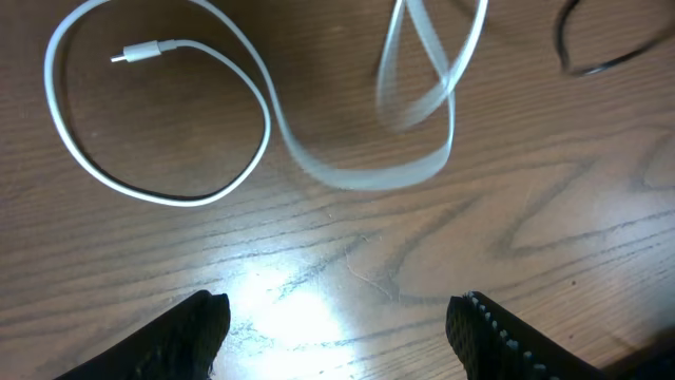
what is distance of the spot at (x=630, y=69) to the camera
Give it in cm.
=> 26.7 centimetres
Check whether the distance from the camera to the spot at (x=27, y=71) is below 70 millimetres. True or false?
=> false
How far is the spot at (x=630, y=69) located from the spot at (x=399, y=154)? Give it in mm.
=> 208 millimetres
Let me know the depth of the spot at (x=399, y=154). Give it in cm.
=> 22.3 centimetres
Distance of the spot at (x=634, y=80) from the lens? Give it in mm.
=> 270 millimetres
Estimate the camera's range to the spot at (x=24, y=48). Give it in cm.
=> 16.3 centimetres
